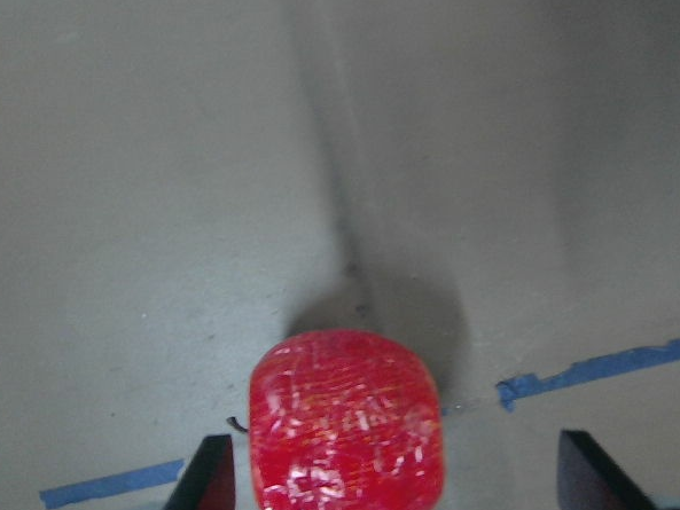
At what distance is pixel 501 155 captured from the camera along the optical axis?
0.220m

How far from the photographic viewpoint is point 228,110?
0.223 meters

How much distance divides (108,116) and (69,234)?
5.4 cm

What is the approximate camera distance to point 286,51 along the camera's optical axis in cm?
21.8

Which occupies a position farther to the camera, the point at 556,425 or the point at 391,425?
the point at 556,425

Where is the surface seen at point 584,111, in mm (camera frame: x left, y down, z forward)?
(-100, -59, 215)

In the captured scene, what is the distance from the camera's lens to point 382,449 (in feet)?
0.580

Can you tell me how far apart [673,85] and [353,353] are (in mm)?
168

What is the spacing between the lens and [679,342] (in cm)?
22.8

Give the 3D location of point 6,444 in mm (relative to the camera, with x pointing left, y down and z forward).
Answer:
(156, 89, 253)

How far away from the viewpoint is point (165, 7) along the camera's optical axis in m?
0.217

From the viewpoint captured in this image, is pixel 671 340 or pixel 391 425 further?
pixel 671 340

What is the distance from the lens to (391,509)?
17.9 cm

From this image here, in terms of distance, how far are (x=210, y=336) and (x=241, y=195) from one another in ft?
0.212

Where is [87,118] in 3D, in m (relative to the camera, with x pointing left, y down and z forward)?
(0.106, -0.057, 0.226)

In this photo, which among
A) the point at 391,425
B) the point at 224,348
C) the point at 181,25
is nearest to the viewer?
the point at 391,425

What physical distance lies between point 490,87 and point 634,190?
74 mm

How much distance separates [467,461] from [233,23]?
0.706 ft

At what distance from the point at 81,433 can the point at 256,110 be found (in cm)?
16.9

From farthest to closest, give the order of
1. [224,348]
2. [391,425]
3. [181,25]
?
[224,348] > [181,25] > [391,425]

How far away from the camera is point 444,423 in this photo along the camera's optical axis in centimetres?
24.0

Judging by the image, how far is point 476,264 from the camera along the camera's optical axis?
8.97 inches
